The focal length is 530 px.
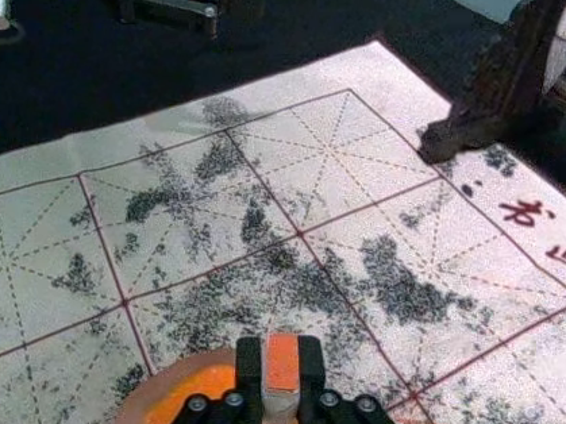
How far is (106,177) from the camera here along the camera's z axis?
0.317 meters

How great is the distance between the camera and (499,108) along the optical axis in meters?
0.319

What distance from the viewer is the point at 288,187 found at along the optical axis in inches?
12.40

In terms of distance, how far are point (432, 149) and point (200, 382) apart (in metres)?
0.191

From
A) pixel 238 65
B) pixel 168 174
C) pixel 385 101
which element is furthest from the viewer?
pixel 238 65

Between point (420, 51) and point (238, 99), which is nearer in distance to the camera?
point (238, 99)

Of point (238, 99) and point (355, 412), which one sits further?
point (238, 99)

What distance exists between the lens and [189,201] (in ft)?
1.004

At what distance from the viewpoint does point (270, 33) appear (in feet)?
1.404

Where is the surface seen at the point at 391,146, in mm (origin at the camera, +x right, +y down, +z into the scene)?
(68, -42, 340)

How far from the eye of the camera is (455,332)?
25.4 centimetres

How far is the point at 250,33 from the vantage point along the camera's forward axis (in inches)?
16.83

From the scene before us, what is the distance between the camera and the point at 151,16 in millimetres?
247

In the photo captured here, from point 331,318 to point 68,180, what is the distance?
6.93 inches

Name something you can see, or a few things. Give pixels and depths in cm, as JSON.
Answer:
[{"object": "block", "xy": [281, 369], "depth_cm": 15.1}]

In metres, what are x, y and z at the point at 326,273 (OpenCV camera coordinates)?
(0.022, 0.031, 0.276)

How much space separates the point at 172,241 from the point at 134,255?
0.022 m

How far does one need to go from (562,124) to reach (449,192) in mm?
104
